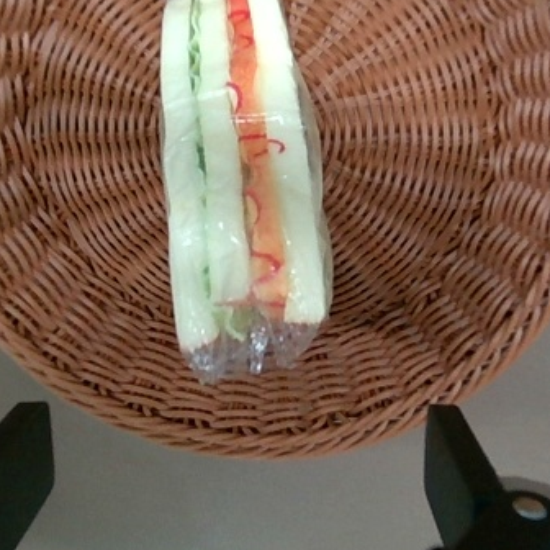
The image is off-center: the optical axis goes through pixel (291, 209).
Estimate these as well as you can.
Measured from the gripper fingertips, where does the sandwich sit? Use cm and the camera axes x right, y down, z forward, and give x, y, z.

(-0.3, -6.9, 5.1)

